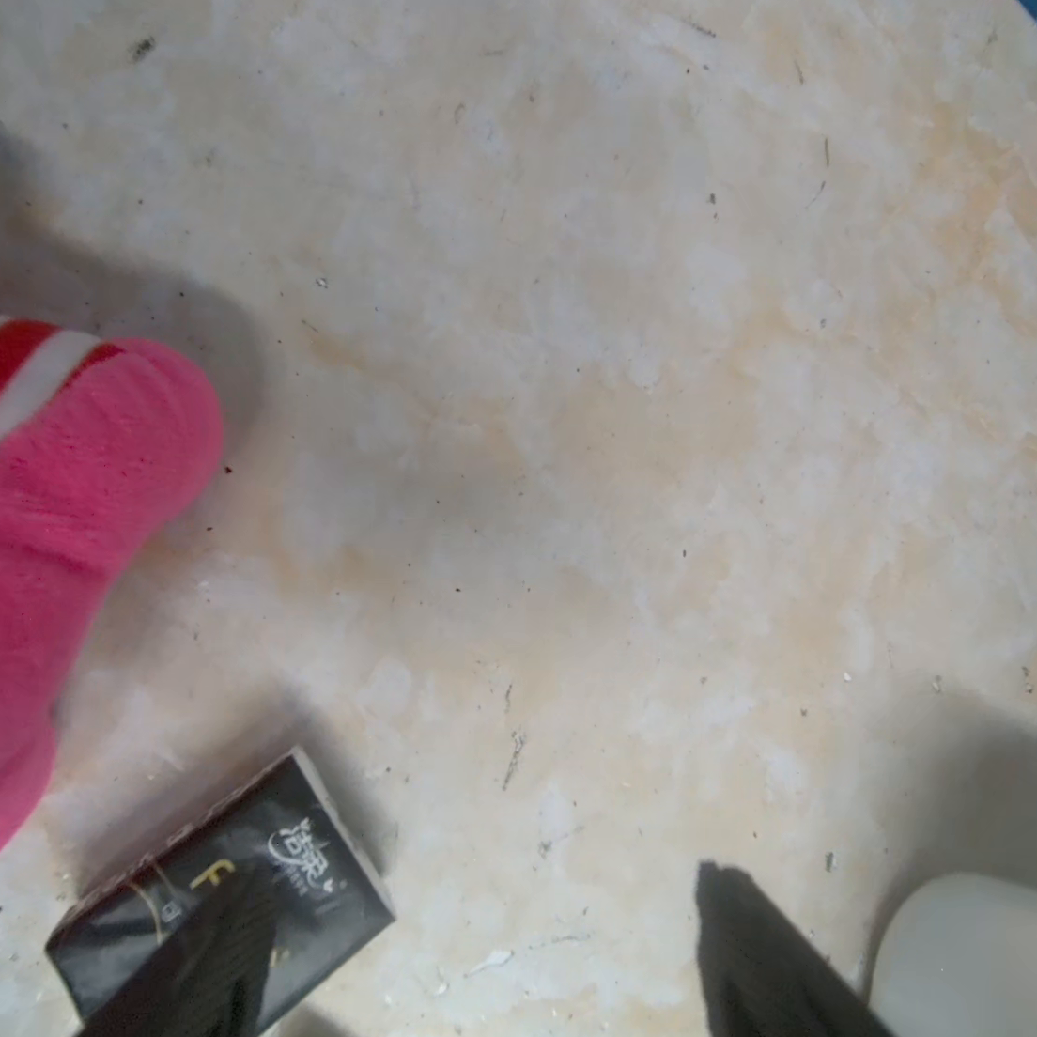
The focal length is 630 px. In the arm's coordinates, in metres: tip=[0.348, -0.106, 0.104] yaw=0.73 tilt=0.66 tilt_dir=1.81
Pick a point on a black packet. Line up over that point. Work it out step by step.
Black packet: at (277, 824)
Where the gripper would land: (388, 765)
Error right in the image ≈ -0.030 m
Error up in the image ≈ -0.005 m
Image right, in the arm's axes = (cos(yaw), sin(yaw)) = (cos(0.73), sin(0.73)) = (0.745, 0.667)
Image up, in the arm's axes = (-sin(yaw), cos(yaw)) = (-0.667, 0.745)
Move = error right × image right + error up × image up = -0.030 × (0.745, 0.667) + (-0.005) × (-0.667, 0.745) = (-0.019, -0.024) m
New position = tip + move = (0.348, -0.106) + (-0.019, -0.024) = (0.329, -0.130) m
Length of the move = √((-0.019)² + (-0.024)²) = 0.031 m
Lined up to begin with (within 0.02 m)? 0.031 ≥ 0.02, so no
